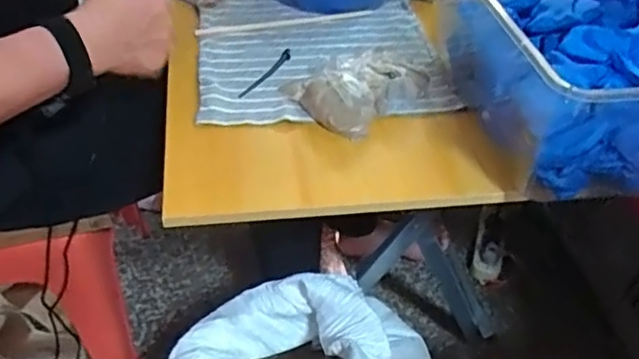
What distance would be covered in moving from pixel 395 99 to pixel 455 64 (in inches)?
4.90

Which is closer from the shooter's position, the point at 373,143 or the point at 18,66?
the point at 18,66

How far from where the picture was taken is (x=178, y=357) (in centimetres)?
73.4

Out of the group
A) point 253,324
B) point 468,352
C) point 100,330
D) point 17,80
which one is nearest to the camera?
point 17,80

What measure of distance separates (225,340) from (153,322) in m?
0.385

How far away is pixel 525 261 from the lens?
120.5 centimetres

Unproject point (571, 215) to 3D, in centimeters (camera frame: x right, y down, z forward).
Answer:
(49.2, 7.1, 118.0)

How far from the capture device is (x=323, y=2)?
2.909 feet

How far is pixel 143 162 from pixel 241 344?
262mm

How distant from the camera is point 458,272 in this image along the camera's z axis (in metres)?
1.215

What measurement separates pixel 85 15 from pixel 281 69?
0.222 meters

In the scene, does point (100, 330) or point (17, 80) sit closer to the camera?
point (17, 80)

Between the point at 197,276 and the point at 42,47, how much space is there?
0.691 m

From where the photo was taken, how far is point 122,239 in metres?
1.224

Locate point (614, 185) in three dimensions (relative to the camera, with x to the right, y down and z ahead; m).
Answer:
(0.278, 0.006, 0.569)

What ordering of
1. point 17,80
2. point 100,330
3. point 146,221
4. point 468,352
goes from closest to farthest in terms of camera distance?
1. point 17,80
2. point 100,330
3. point 468,352
4. point 146,221

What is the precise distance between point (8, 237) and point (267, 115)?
0.402m

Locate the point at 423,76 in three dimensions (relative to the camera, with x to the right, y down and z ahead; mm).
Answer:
(121, -119, 702)

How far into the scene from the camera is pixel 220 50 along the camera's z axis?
748 millimetres

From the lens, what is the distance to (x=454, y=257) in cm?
121.8

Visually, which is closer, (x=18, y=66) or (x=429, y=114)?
(x=18, y=66)

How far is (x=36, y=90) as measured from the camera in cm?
53.3

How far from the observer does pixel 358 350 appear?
0.665m
